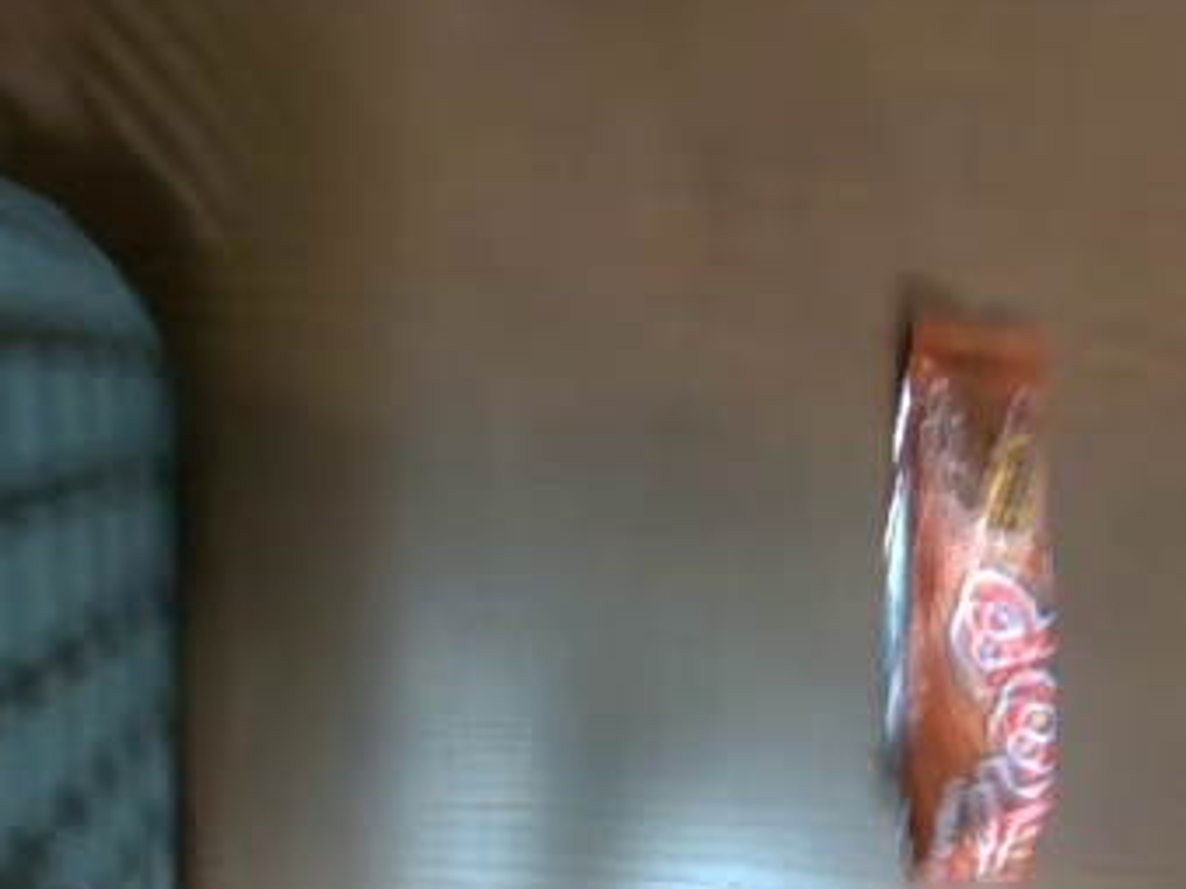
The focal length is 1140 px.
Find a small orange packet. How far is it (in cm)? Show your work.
Pixel: (967, 537)
Edge pixels: (966, 322), (976, 879)
Apparent size = √((976 - 966)² + (879 - 322)²) = 557 px
Physical size ≈ 18.7 cm
Depth = focal length × physical size / apparent size = 1140 × 18.7 / 557 = 38.3 cm
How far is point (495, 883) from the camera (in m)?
0.395
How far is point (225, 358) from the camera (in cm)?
36.5
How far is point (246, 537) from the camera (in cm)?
37.5
